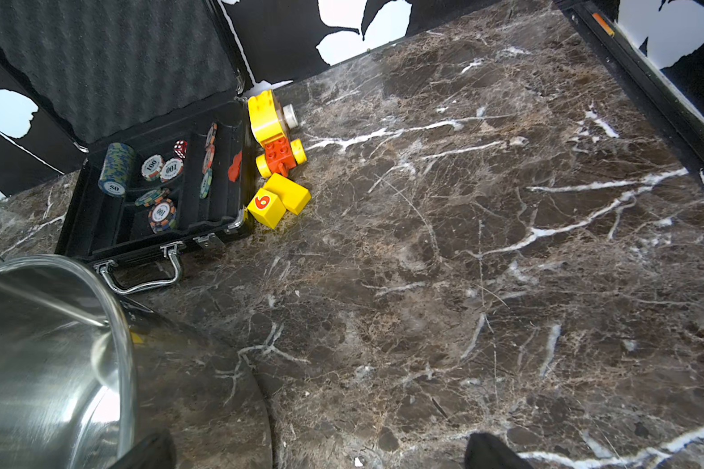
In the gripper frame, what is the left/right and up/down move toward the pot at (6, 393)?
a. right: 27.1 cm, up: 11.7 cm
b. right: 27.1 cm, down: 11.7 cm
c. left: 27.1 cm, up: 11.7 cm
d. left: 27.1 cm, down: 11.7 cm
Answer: d
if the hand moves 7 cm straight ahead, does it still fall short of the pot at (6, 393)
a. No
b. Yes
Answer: b
